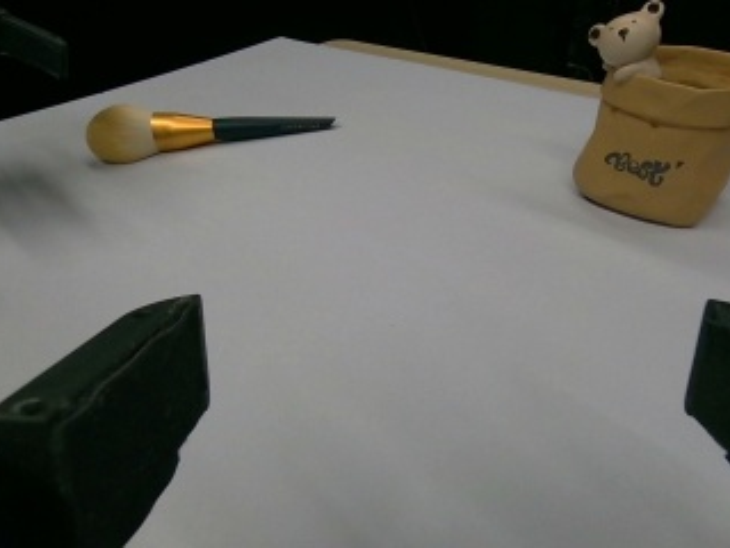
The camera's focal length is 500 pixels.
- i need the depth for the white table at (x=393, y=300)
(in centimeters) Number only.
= 24.3
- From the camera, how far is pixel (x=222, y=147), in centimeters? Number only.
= 41.2
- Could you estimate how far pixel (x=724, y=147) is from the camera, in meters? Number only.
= 0.232
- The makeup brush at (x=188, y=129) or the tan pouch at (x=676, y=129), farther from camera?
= makeup brush
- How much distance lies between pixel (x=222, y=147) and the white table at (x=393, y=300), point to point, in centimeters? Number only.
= 24.2
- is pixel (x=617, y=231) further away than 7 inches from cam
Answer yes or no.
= Yes
